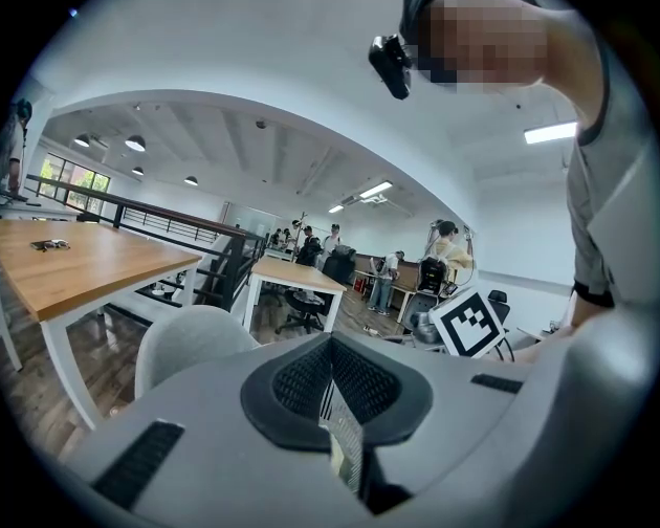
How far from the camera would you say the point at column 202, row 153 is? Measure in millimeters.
3294 millimeters

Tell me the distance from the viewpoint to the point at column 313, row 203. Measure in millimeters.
4975 millimeters

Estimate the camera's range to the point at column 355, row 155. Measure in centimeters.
140 centimeters

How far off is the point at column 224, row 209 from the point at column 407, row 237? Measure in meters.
5.24 meters

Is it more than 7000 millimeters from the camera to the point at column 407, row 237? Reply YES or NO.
NO

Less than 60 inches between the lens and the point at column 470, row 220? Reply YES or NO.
NO

